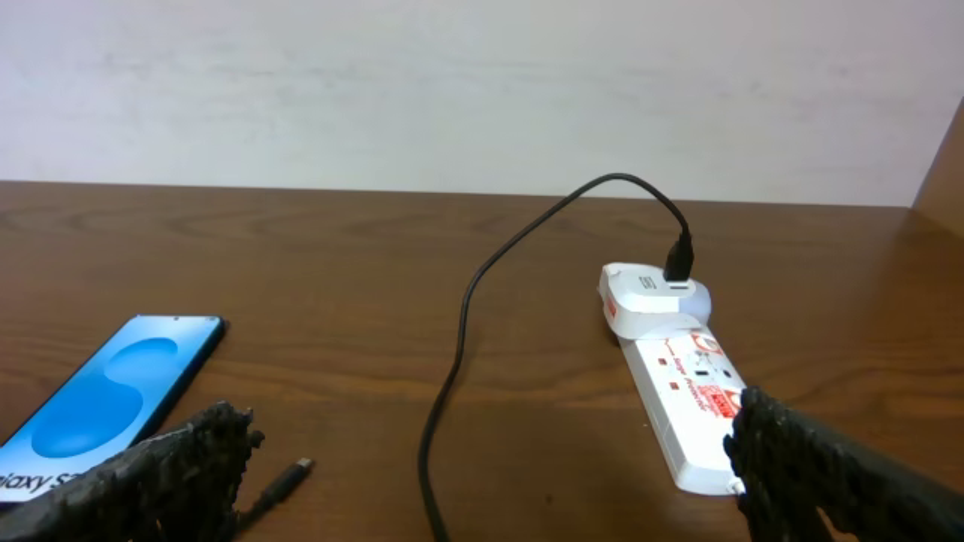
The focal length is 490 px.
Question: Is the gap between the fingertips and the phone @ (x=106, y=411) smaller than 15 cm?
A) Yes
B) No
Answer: B)

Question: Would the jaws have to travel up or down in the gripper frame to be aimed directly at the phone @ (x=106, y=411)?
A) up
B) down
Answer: B)

